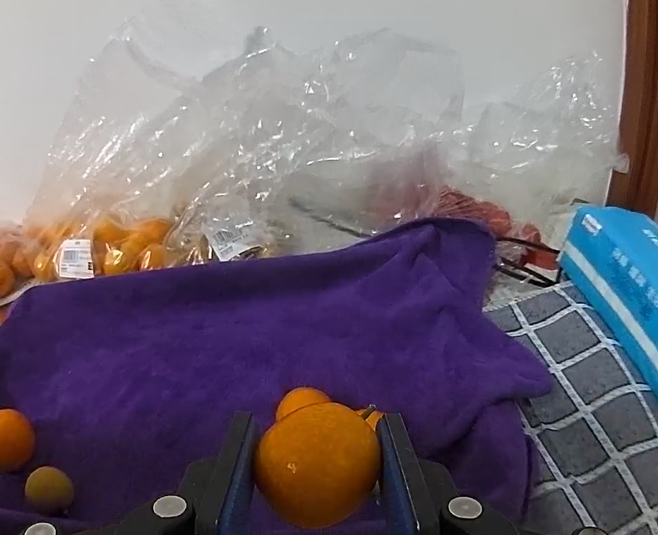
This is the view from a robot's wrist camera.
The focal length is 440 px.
<question>What's the z-distance of the spot at <399, 79> from the camera?
(A) 0.165 meters (B) 0.487 meters (C) 0.339 meters (D) 0.236 meters</question>
<answer>(D)</answer>
<question>Range to the spot at <487, 465>?
(A) 0.083 meters (B) 0.171 meters (C) 0.040 meters (D) 0.351 meters</question>
<answer>(B)</answer>
<question>How far away does the spot at <407, 44> sit from the point where this was shot?
(A) 0.222 meters (B) 0.157 meters (C) 0.110 meters</question>
<answer>(A)</answer>
<question>Estimate depth: the spot at <115, 10>.
(A) 0.533 meters (B) 0.836 meters (C) 0.339 meters</question>
<answer>(C)</answer>
